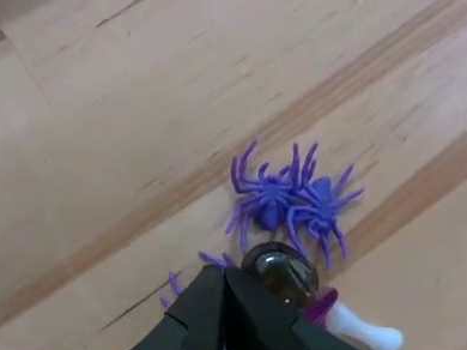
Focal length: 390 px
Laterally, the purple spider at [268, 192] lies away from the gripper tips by 0.5 inches right.
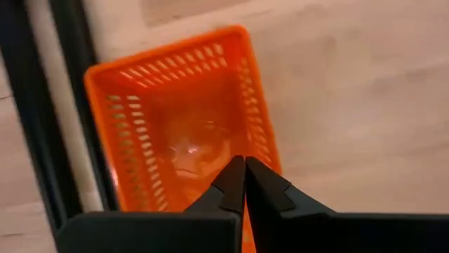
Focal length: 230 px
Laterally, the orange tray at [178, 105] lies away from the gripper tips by 2.1 inches left.
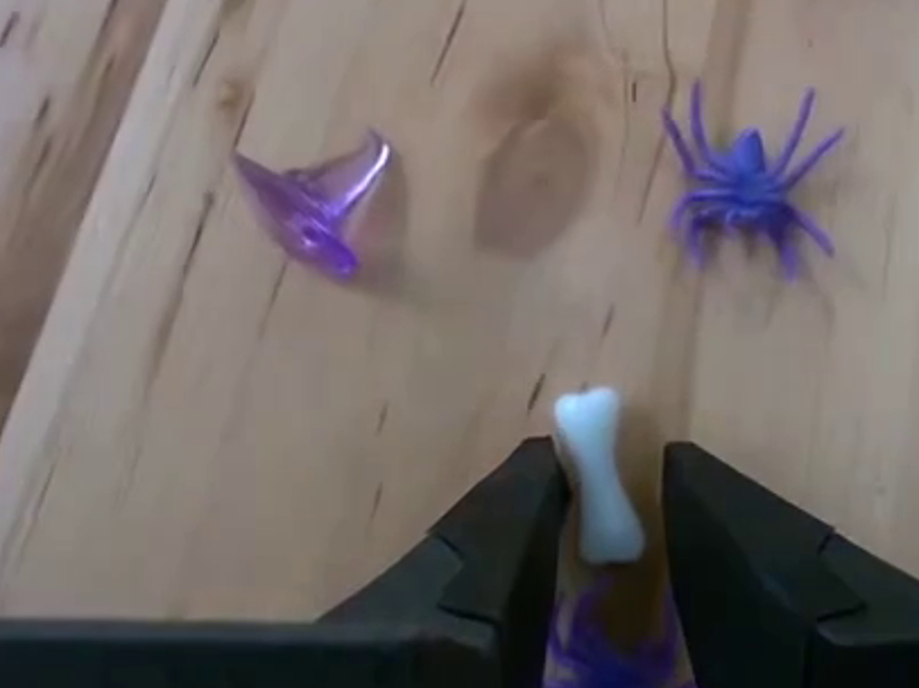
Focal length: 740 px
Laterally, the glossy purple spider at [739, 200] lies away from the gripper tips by 0.8 inches right.
